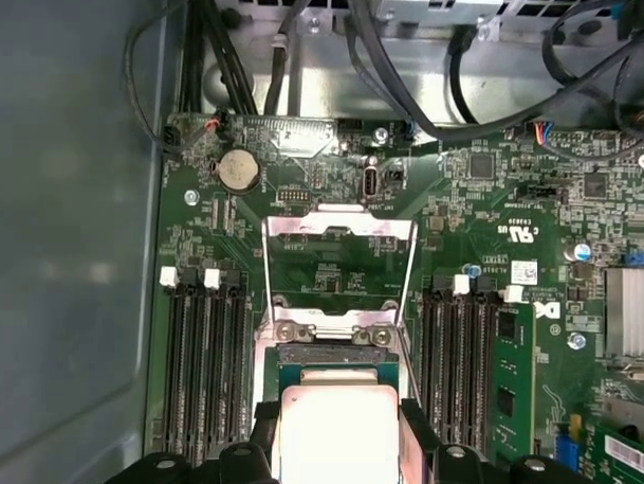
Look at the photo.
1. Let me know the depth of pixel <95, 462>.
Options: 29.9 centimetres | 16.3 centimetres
16.3 centimetres
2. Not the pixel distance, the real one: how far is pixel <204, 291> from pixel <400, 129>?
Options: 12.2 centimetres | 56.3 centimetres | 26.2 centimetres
12.2 centimetres
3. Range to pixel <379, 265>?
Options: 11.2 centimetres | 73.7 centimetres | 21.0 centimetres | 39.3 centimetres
21.0 centimetres
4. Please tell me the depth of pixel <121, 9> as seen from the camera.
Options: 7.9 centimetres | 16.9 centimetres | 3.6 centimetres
16.9 centimetres
